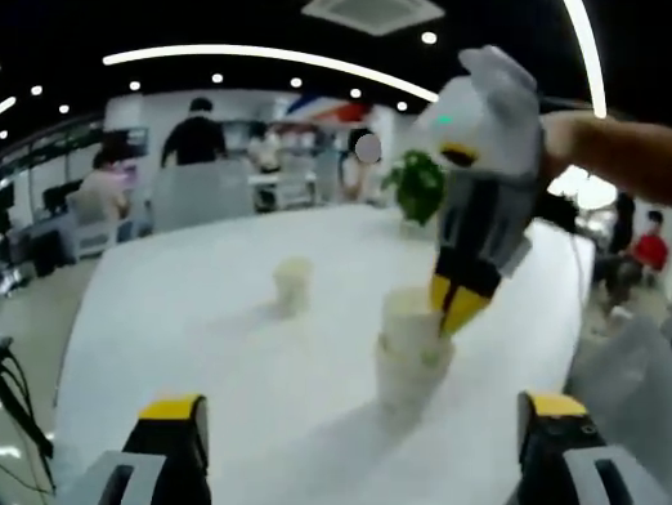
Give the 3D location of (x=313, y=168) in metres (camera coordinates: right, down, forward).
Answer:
(-0.275, -1.007, 3.160)

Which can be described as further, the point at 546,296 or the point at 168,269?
the point at 168,269

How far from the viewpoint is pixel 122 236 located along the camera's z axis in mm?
1632

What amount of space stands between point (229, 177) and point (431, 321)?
44.33 inches

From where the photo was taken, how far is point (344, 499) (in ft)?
0.543

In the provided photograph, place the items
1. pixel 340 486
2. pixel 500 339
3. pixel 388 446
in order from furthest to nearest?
pixel 500 339, pixel 388 446, pixel 340 486

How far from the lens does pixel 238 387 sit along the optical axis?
0.293m

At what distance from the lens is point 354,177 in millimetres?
1869

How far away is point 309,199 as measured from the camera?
3141 mm

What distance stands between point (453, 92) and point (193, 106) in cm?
247.9

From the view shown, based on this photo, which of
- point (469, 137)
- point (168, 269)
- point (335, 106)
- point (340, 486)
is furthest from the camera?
point (335, 106)

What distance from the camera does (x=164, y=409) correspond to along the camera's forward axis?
78 millimetres

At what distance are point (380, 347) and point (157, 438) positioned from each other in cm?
19.6

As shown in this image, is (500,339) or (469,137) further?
(500,339)

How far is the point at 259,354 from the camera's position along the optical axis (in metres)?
0.354

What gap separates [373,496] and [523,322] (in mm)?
431

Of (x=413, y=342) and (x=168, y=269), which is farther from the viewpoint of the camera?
(x=168, y=269)

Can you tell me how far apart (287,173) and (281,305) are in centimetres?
271.0

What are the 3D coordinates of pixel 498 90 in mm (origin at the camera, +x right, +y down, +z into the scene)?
(84, -90, 109)

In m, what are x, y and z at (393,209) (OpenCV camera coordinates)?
(0.305, -0.234, 1.439)

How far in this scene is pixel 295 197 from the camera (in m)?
3.034

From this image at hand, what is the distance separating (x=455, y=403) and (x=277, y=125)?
5.654 m

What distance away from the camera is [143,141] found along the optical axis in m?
2.227
